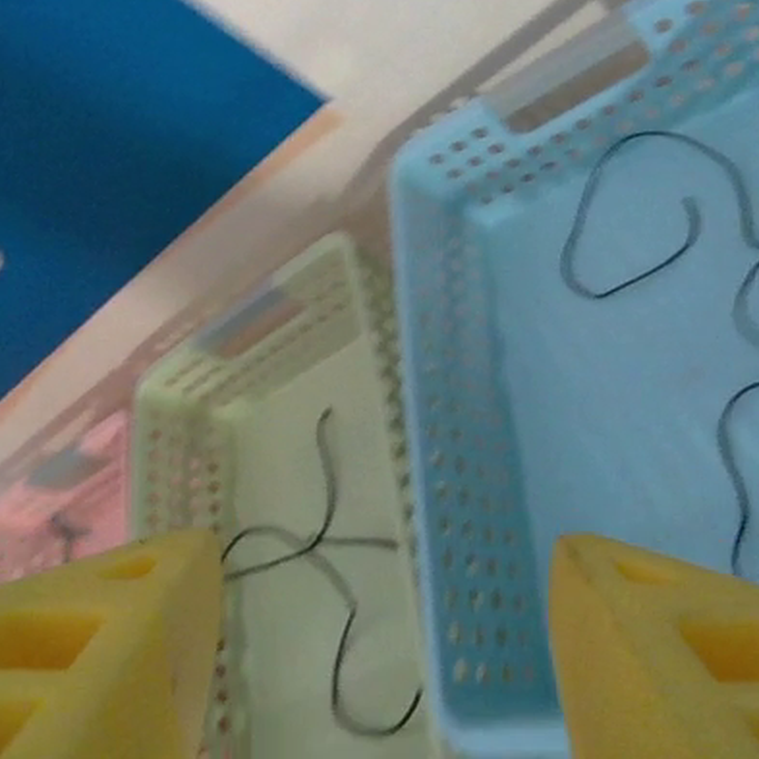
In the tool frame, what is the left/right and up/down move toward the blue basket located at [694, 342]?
Right: 14.6 cm, then down: 10.7 cm.
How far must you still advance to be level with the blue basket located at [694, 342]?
23.9 cm.
